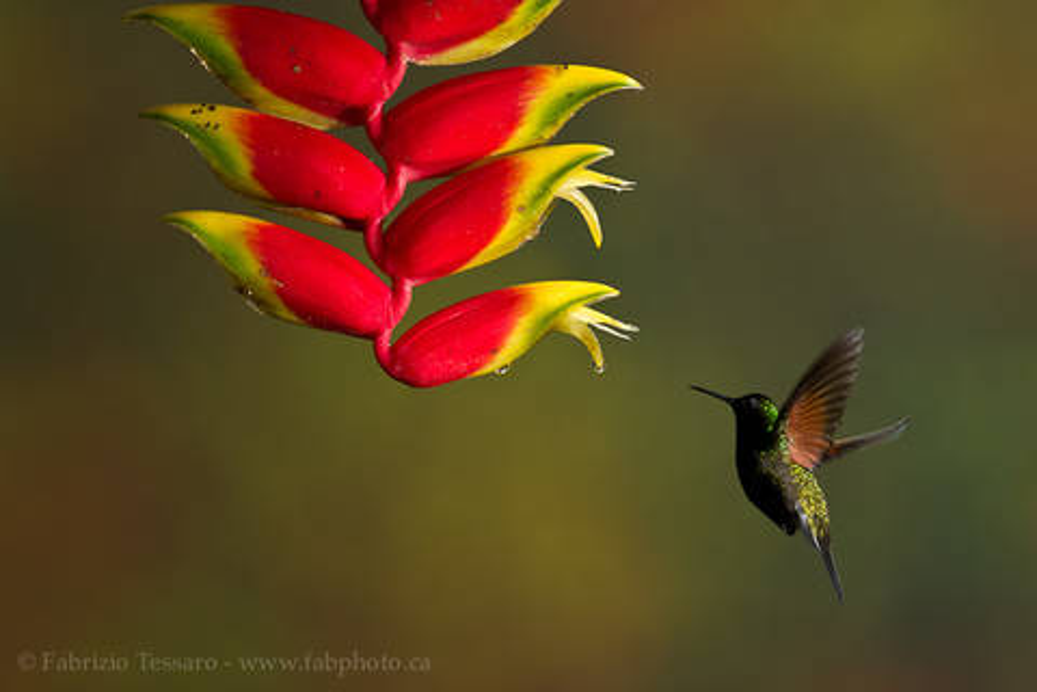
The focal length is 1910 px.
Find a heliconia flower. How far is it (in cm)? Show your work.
Pixel: (489, 115)
Opposite edges: (379, 148), (631, 78)
Span in pixels = sqrt((631 - 379)^2 + (148 - 78)^2) = 262 px
Real span: about 7.6 cm
Depth = focal length * real span / span in pixels = 1910 * 7.6 / 262 = 55.4 cm
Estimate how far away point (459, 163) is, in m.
0.563
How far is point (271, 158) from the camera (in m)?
0.543
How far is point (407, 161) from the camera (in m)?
0.559
